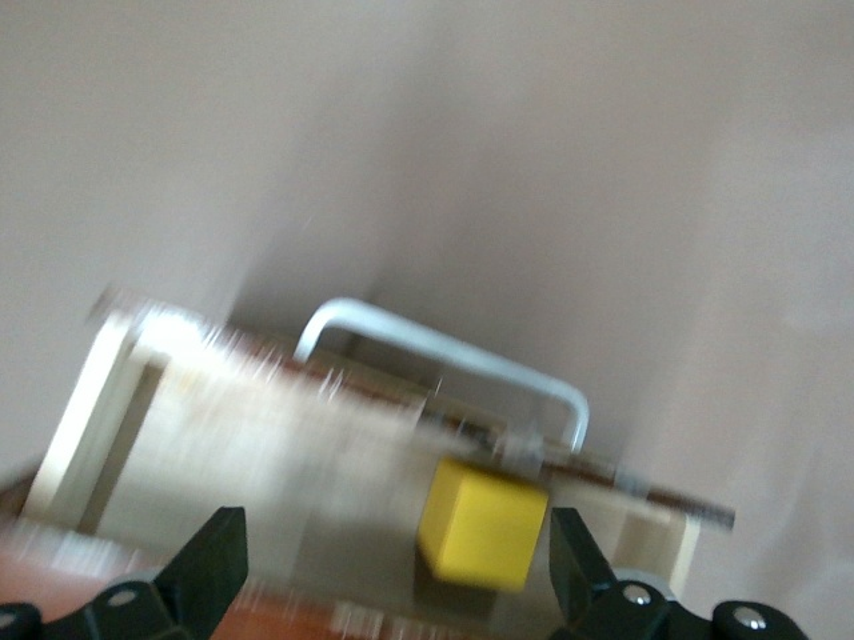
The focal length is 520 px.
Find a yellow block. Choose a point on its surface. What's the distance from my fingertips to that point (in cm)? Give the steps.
Where the fingertips would meet: at (398, 521), depth ≈ 16.4 cm
Yellow block: at (482, 519), depth ≈ 26.2 cm
Forward = object depth - fingertip depth = 26.2 - 16.4 = 9.8 cm
Right of the fingertips ≈ 3.6 cm
Down from the fingertips ≈ 3.6 cm
Total distance = sqrt(forward^2 + right^2 + down^2) = sqrt(9.8^2 + 3.6^2 + 3.6^2) = 11.0 cm
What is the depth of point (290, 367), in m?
0.223
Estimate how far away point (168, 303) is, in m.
0.379
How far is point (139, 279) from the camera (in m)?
0.375
